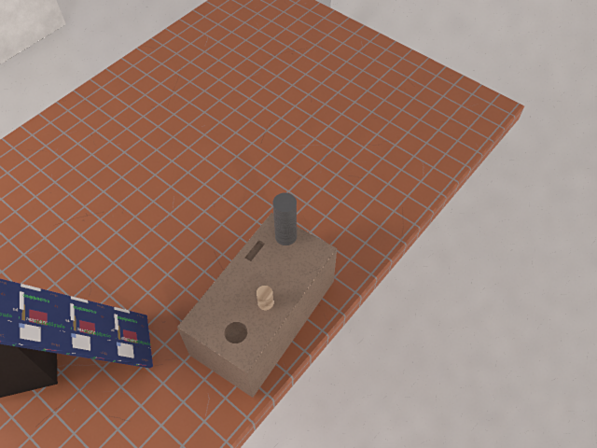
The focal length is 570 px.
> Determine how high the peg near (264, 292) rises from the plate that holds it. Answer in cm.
2.2
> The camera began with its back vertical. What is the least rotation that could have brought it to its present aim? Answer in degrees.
56
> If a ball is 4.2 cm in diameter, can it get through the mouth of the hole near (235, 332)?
no
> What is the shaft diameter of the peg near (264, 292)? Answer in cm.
1.5
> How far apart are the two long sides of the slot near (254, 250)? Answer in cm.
0.8
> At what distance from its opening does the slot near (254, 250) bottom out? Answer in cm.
0.5
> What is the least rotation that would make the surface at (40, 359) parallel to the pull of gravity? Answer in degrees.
0
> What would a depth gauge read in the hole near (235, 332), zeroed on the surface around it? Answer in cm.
1.1
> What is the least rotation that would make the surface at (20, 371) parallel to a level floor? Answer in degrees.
90
